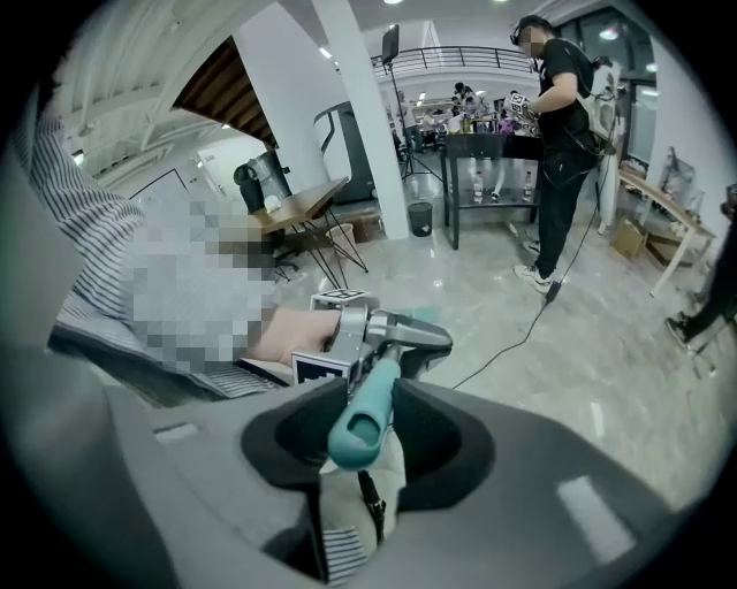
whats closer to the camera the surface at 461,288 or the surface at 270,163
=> The surface at 461,288 sits closer.
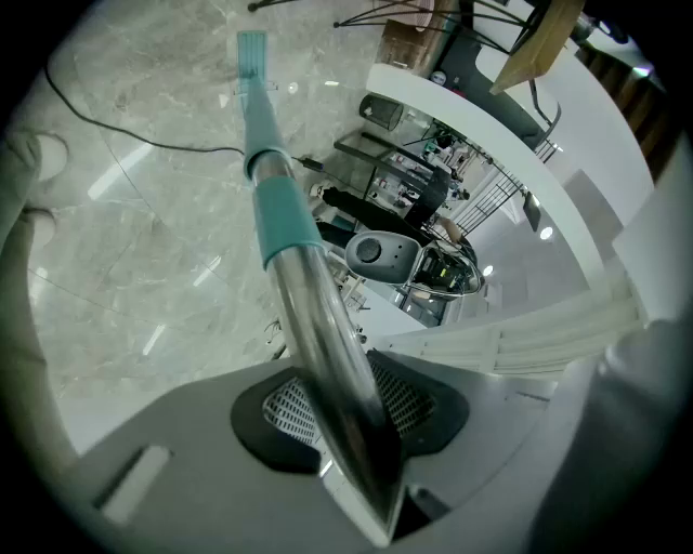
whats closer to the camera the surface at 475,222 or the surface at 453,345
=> The surface at 453,345 sits closer.
